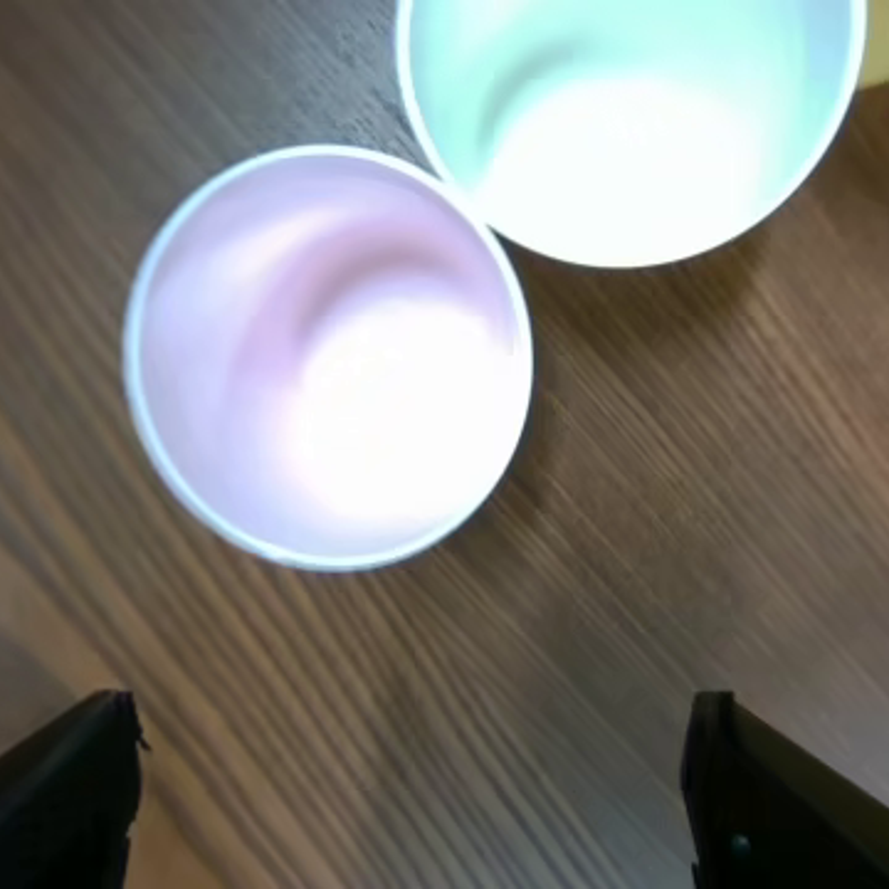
**Question:** Nudge the pink cup at (x=329, y=359) a little rightward in the picture: are the mint cup at (x=628, y=124) and the pink cup at (x=329, y=359) then further apart or closer together?
**Answer:** closer together

**Question:** If a line-scan sensor read this frame column by column starting from the left edge, which would it capture first, the mint cup at (x=628, y=124) or the pink cup at (x=329, y=359)?
**Answer:** the pink cup

**Question:** Does a band rising from the image's bottom edge touch the pink cup at (x=329, y=359) before it touches the mint cup at (x=628, y=124)?
**Answer:** yes

